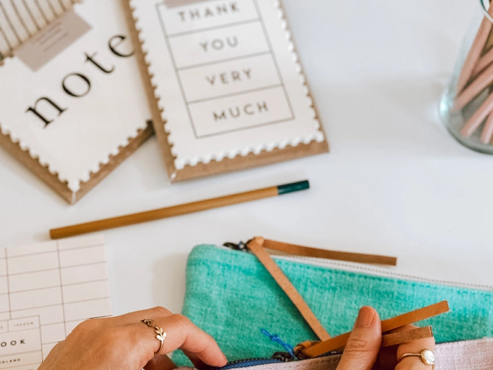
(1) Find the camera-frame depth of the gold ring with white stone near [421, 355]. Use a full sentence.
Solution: Measured from the camera, the gold ring with white stone near [421, 355] is 48.9 cm away.
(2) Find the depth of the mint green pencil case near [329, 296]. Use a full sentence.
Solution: Measured from the camera, the mint green pencil case near [329, 296] is 56.9 cm away.
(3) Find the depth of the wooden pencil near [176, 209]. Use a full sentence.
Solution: Measured from the camera, the wooden pencil near [176, 209] is 59.8 cm away.
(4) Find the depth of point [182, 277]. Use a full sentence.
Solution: Measured from the camera, point [182, 277] is 58.8 cm away.
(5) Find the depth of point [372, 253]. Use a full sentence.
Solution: Measured from the camera, point [372, 253] is 59.8 cm away.
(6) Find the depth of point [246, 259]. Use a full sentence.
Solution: Measured from the camera, point [246, 259] is 57.4 cm away.
